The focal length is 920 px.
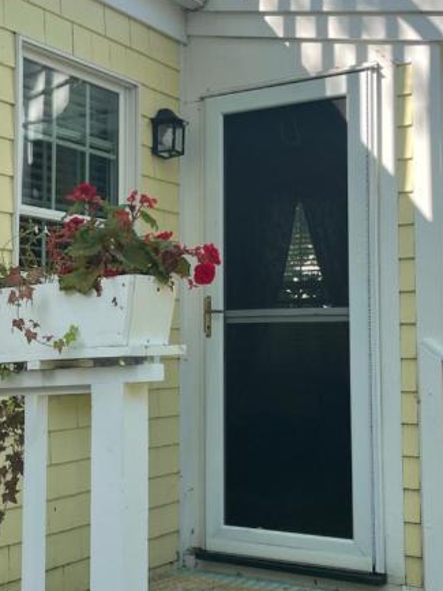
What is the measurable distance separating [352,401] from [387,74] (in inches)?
53.8

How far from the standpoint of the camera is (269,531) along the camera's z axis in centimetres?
396

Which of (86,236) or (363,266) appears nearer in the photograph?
(86,236)

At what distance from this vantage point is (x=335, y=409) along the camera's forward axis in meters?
3.83

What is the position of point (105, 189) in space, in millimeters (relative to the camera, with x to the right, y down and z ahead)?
(-498, -455, 3958)

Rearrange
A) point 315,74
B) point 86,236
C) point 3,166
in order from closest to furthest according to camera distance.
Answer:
point 86,236
point 3,166
point 315,74

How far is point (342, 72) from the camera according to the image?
3909 millimetres

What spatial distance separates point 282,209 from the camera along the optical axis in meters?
4.05

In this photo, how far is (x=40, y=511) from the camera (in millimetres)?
2091

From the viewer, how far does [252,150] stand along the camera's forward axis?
413 centimetres

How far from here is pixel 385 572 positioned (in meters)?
3.66

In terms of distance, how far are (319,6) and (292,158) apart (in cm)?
66

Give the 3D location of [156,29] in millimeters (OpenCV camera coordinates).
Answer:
(-295, -1204, 4150)

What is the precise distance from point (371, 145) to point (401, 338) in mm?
815

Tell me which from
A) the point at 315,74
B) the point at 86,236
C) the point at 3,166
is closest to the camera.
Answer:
the point at 86,236

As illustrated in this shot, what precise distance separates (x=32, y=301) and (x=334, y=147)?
2.21m

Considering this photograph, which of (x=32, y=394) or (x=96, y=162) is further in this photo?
(x=96, y=162)

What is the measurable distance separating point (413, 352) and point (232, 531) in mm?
1139

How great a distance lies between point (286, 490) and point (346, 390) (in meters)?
0.52

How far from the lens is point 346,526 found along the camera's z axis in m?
3.78

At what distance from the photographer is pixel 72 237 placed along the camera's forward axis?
1.99m

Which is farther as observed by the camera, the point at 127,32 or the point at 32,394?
the point at 127,32

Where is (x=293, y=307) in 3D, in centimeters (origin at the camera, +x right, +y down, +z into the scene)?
(31, 5, 397)
